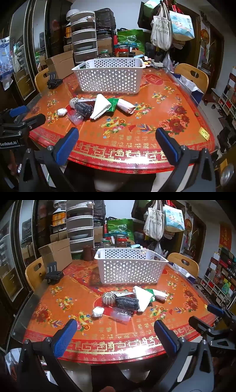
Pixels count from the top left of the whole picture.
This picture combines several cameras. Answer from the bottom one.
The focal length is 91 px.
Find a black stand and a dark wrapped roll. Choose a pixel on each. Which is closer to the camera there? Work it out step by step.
Black stand: pixel (54, 273), depth ~ 38.5 cm
Dark wrapped roll: pixel (126, 303), depth ~ 25.2 cm
Compare the depths: 25.2 < 38.5
Closer: dark wrapped roll
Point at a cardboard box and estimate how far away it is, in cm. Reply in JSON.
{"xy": [56, 253], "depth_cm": 42.1}
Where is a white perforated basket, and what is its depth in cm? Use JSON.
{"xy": [130, 269], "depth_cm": 33.1}
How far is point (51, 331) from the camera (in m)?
0.207
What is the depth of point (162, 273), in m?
0.498
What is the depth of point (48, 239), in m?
0.806
